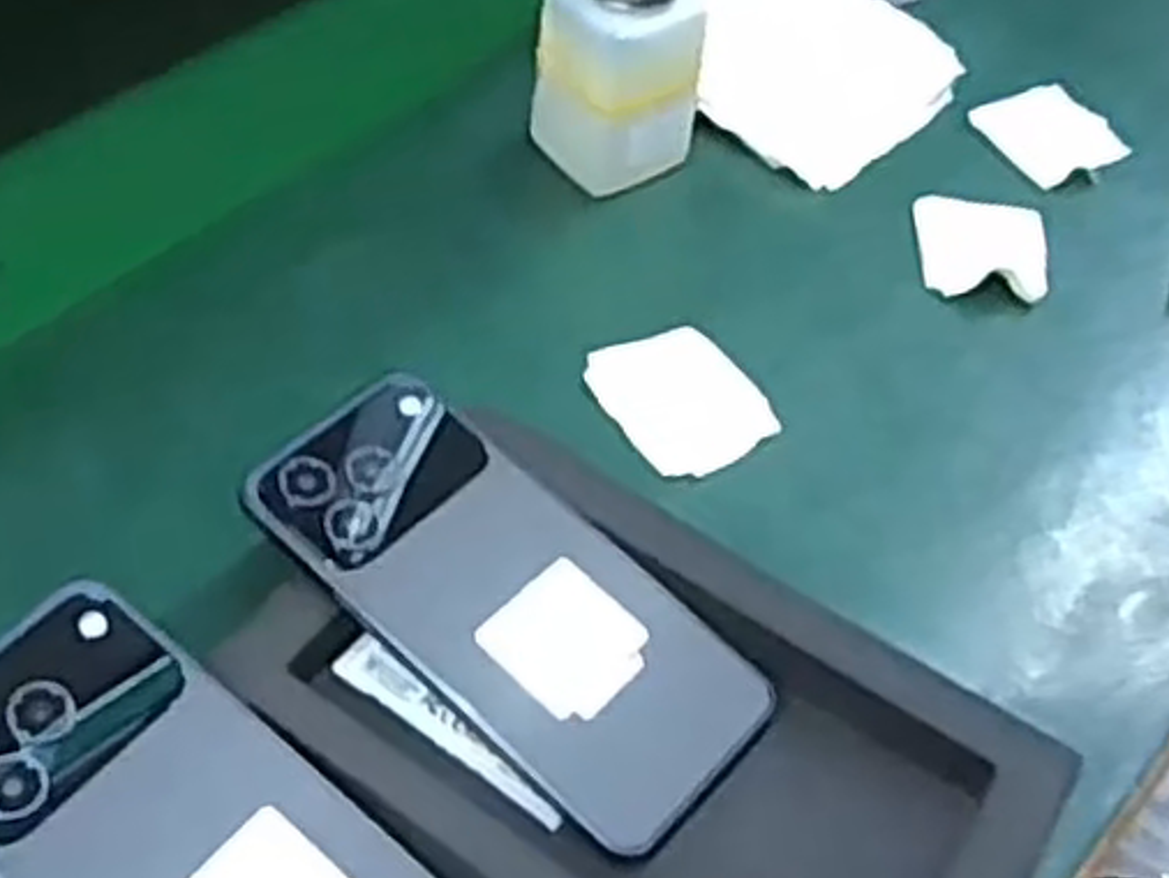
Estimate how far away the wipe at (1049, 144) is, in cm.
65.9
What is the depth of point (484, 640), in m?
0.45
